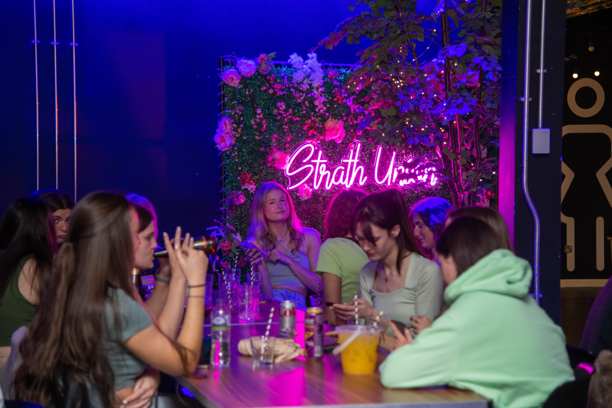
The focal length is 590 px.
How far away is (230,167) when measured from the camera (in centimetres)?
566

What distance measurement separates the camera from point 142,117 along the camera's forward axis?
223 inches

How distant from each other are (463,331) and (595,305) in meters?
1.25

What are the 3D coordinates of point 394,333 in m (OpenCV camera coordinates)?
(0.32, 0.46, 2.09)

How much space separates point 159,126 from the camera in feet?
18.8

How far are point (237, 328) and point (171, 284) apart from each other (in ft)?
2.68

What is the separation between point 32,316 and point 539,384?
2.38 m

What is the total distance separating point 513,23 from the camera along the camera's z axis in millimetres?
3520

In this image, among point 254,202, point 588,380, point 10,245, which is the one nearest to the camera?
point 588,380

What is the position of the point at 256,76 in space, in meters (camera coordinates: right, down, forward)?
(-0.48, -1.23, 5.70)

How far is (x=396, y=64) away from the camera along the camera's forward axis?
5172 mm

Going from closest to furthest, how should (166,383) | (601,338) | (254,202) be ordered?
(601,338) < (166,383) < (254,202)

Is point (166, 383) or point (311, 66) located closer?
point (166, 383)

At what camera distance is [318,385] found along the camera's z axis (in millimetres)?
1958

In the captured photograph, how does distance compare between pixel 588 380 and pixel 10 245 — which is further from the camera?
pixel 10 245

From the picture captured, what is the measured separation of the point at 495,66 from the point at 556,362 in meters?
3.31

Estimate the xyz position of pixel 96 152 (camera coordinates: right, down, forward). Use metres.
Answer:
(-1.96, -0.48, 5.51)

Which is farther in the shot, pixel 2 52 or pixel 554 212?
pixel 2 52

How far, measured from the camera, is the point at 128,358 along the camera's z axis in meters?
2.00

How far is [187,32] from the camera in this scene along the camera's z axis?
19.0 feet

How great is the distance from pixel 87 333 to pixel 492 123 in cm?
435

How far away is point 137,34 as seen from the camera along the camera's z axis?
5637mm

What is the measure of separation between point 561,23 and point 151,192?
152 inches
